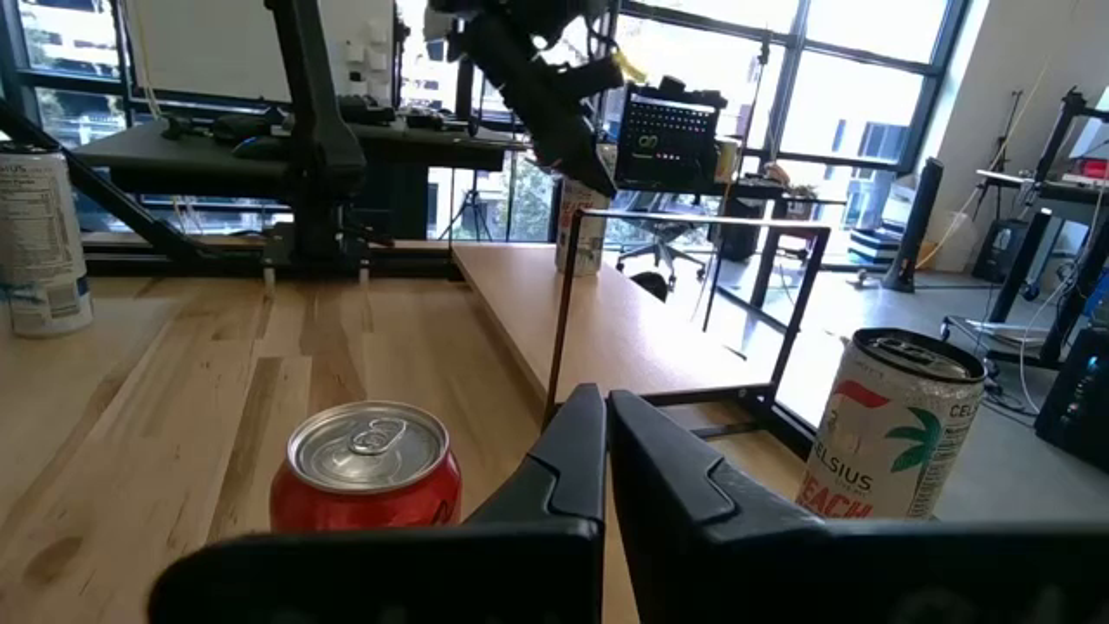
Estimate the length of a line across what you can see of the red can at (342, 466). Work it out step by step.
Physical size: about 5.7 cm
Edge pixels: (279, 469), (456, 462)
Size in pixels = sqrt((456 - 279)^2 + (469 - 462)^2) = 177 px
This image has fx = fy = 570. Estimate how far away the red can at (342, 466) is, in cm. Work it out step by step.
Depth = focal length * physical size / size in pixels = 570 * 5.7 / 177 = 18.4 cm
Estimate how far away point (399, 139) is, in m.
1.056
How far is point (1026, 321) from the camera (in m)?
3.350
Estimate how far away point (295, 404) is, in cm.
43.0
